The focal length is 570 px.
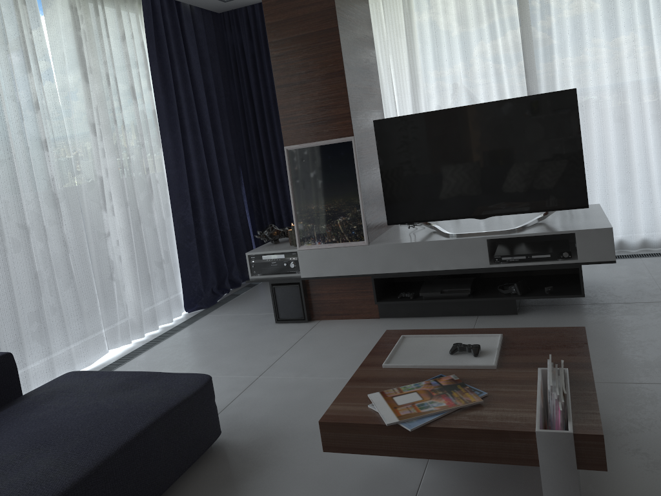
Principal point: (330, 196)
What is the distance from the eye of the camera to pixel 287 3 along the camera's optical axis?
12.1 ft

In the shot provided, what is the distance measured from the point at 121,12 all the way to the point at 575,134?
10.6ft

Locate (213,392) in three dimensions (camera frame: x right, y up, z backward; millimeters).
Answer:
(-490, -817, -2387)

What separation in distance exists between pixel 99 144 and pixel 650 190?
408cm

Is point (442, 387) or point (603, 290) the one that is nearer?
point (442, 387)

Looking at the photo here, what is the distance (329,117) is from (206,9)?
2.24 meters

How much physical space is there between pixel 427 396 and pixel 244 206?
3939 millimetres

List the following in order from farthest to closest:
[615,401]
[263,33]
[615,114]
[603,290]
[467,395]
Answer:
[263,33] > [615,114] > [603,290] > [615,401] > [467,395]

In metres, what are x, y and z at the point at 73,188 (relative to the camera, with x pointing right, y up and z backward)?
(-1.64, 0.05, -3.63)

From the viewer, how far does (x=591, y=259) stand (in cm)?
319

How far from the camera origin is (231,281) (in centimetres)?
523

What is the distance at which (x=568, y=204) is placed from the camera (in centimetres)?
338

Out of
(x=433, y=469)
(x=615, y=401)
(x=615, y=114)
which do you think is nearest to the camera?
(x=433, y=469)

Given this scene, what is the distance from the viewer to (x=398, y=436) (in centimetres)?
167

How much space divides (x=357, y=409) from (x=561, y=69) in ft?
11.9

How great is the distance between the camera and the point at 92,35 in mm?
3930

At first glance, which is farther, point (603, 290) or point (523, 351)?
point (603, 290)

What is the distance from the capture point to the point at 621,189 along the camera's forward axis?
14.7 feet

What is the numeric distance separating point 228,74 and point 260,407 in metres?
3.59

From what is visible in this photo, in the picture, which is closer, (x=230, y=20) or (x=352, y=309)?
(x=352, y=309)

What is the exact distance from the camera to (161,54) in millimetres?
4582

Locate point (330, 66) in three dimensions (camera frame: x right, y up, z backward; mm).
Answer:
(2, 833, -3629)

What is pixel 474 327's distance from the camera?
3.34 m
